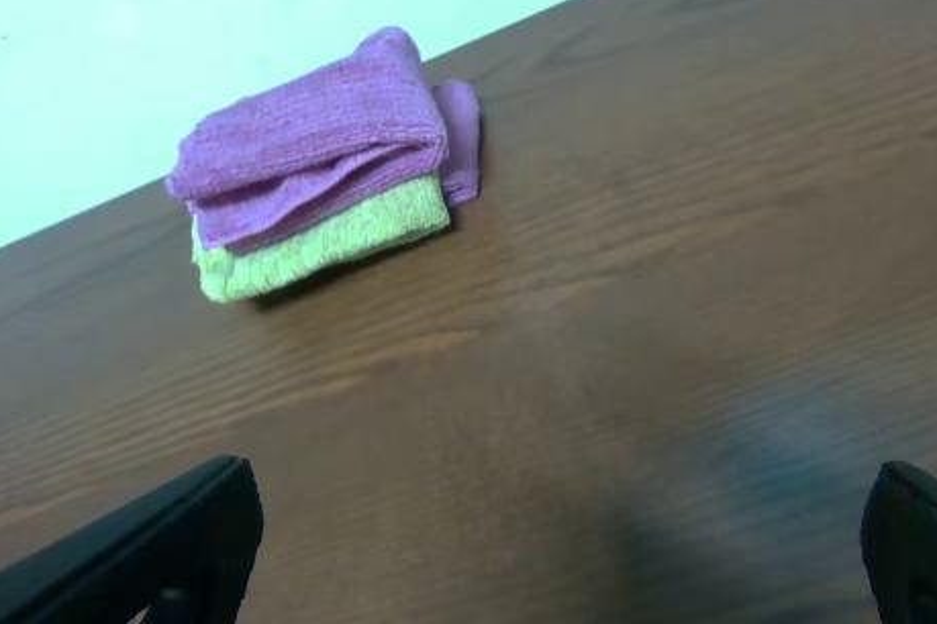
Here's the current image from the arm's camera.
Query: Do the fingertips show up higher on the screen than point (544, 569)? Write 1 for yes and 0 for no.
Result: 1
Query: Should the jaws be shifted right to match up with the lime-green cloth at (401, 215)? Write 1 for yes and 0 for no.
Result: 0
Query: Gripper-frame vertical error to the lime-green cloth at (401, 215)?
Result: down 7.0 cm
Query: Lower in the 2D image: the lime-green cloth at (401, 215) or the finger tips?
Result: the finger tips
